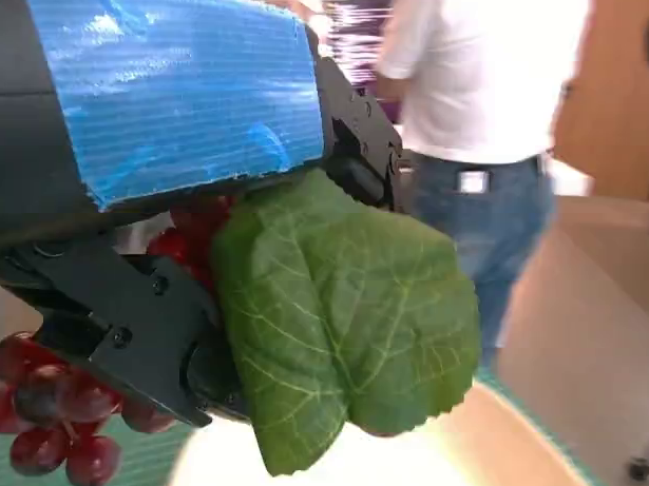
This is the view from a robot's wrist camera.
Input: Check whether the spot at pixel (646,73) lies at a greater depth than the spot at pixel (82,160).
Output: Yep
Input: How far would I have to move to get from the spot at pixel (589,436) to the spot at pixel (82,160) in a straight line?
Output: 161.3cm or so.
Input: Work out how far the spot at pixel (493,274) is from the camera's viewpoint.
Output: Its depth is about 95.0cm.
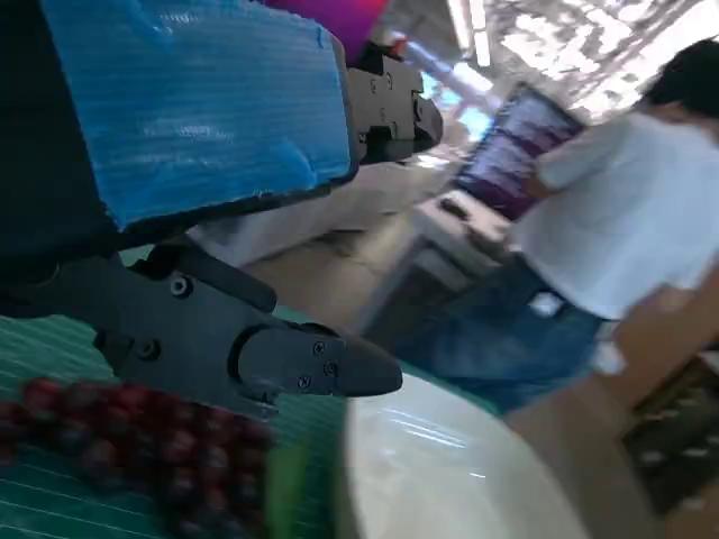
Input: Check whether the spot at pixel (574,230) lies at a greater depth than the spot at pixel (337,489).
Output: Yep
Input: How far would I have to move to get from the spot at pixel (716,198) to the grapes seen at (125,439) in a straight line?
Output: 111.7cm or so.
Input: Work out how far the grapes seen at (125,439) is from the camera's viewpoint.
Output: Its depth is about 23.6cm.
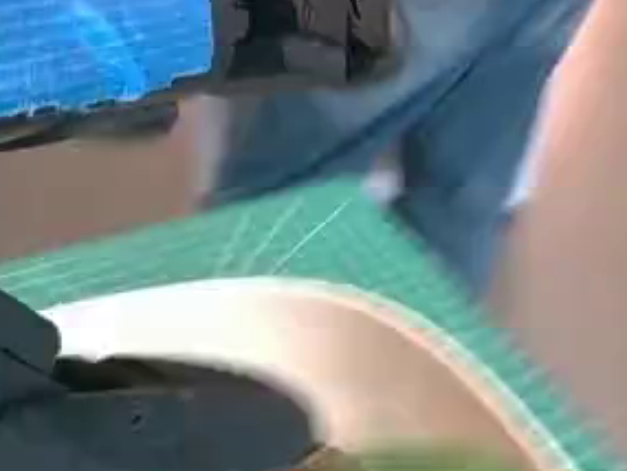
Input: Check whether the spot at pixel (621,14) lies at a greater depth than the plate seen at (485,390).
Output: Yep
Input: How far would I have to move to get from the plate seen at (485,390) to the spot at pixel (617,3) in a straight line?
Output: 262.6cm or so.
Input: Work out how far the spot at pixel (465,34) is from the camera's viewpoint.
Output: Its depth is about 86.5cm.
